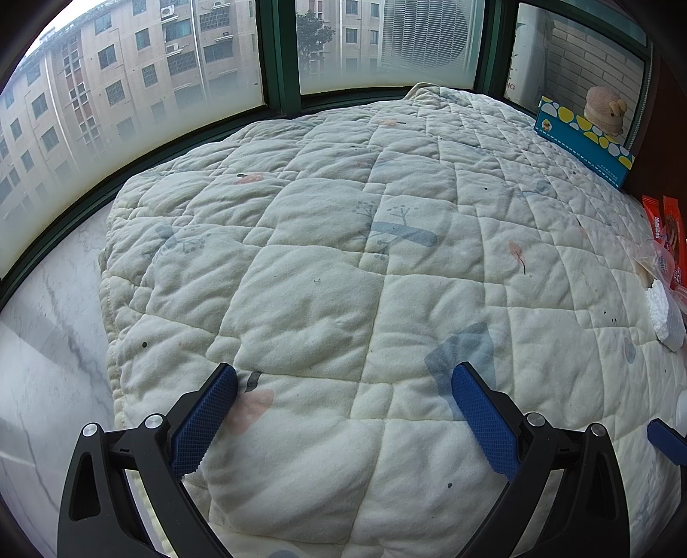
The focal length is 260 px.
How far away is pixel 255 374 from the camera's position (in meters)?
0.108

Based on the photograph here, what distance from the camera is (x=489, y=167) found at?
0.750 feet

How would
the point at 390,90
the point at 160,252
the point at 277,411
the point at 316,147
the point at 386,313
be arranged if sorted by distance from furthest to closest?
the point at 390,90
the point at 316,147
the point at 160,252
the point at 386,313
the point at 277,411

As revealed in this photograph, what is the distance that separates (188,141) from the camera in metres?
0.273

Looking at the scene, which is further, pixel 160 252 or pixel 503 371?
pixel 160 252

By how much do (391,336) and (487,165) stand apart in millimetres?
236

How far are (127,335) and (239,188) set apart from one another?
140mm

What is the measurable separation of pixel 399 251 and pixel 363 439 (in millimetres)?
103

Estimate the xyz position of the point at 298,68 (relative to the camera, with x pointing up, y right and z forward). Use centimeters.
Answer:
(32.8, -6.5, 28.1)

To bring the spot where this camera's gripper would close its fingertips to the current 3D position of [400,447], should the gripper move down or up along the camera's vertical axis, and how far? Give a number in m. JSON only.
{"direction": "down", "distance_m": 0.024}

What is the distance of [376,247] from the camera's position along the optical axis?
0.152m

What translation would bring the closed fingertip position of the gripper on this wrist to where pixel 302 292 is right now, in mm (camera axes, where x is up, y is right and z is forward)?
(35, -20, 2)

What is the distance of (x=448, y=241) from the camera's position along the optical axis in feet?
0.512

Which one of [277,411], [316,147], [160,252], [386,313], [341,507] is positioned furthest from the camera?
[316,147]

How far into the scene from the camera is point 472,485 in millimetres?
74

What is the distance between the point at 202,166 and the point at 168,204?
0.070 metres

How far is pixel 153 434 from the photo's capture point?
56 mm

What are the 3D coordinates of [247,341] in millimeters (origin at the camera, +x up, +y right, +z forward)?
(-23, -45, 117)

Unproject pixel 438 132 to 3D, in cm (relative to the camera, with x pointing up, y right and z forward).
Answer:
(20.5, 12.2, 27.9)

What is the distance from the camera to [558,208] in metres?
0.194

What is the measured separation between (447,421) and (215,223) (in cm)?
18.4

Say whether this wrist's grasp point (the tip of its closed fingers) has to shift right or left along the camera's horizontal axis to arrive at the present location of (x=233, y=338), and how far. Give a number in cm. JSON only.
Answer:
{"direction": "left", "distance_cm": 5.2}

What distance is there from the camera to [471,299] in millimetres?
131

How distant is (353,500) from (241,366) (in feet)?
0.243

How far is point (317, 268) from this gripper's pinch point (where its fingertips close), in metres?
0.051

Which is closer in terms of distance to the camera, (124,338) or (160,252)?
(124,338)

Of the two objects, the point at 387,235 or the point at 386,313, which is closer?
the point at 386,313
